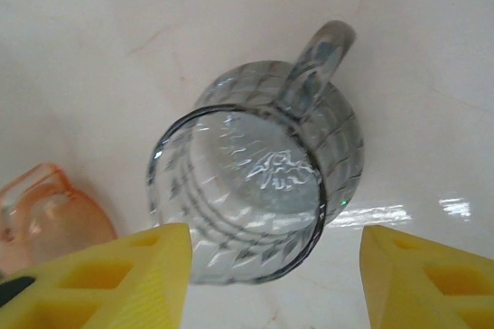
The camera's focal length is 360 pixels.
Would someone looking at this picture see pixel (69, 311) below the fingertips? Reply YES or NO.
YES.
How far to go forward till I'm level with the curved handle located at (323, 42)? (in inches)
5.6 in more.
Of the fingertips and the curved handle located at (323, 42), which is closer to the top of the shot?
The curved handle located at (323, 42) is closer to the top edge than the fingertips.
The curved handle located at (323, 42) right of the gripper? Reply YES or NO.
YES
